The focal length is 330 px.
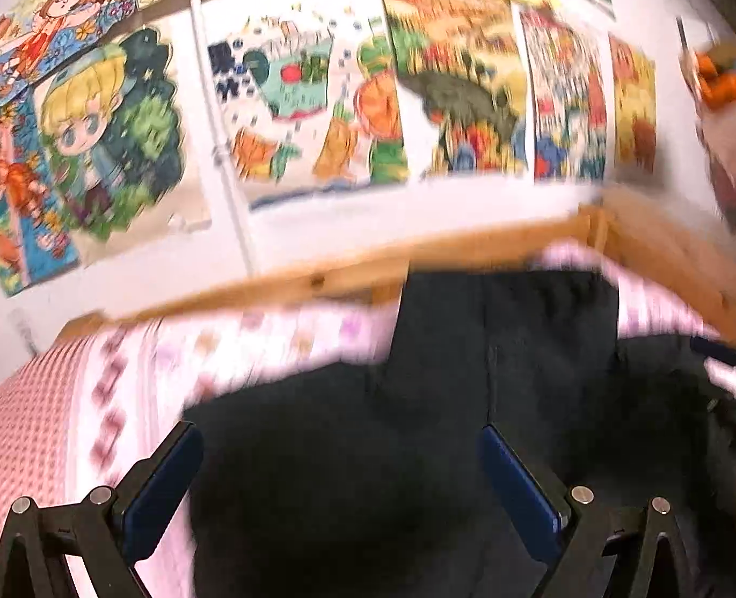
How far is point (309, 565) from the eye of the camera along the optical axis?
142 millimetres

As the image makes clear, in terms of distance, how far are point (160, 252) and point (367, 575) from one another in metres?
0.516

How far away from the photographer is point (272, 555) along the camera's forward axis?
0.466 feet

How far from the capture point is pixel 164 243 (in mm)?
451

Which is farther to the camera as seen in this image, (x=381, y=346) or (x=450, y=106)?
(x=450, y=106)

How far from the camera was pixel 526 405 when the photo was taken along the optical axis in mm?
248

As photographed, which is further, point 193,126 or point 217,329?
point 193,126

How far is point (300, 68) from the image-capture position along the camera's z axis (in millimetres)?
388

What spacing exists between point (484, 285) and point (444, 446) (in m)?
0.150

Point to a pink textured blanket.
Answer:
[14, 440]

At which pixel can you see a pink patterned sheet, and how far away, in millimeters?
(250, 344), 278 millimeters

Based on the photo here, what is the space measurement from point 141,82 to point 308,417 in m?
0.499

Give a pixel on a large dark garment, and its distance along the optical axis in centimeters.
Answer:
(454,414), 23.8 centimeters

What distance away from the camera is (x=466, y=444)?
228 millimetres

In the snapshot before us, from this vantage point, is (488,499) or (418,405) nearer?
(488,499)

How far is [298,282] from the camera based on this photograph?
19.23 inches

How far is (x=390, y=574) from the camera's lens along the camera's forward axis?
0.468ft

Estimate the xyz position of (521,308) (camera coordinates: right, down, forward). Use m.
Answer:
(0.143, 0.006, 0.287)

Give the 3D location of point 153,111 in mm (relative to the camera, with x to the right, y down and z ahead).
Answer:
(-297, -281, 349)

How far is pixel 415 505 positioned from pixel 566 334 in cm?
19.7
